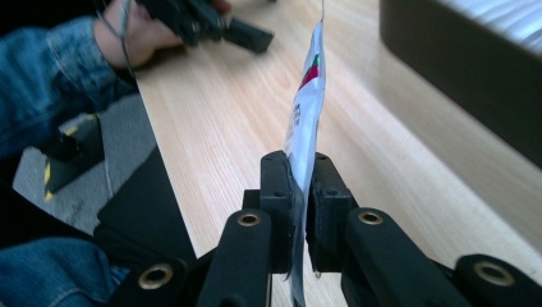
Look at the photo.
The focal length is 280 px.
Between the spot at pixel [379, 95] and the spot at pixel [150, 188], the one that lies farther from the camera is the spot at pixel [150, 188].
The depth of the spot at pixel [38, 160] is 139.9 cm.
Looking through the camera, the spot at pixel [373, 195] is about 17.3 cm away.
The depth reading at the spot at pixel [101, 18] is 26.8 cm.
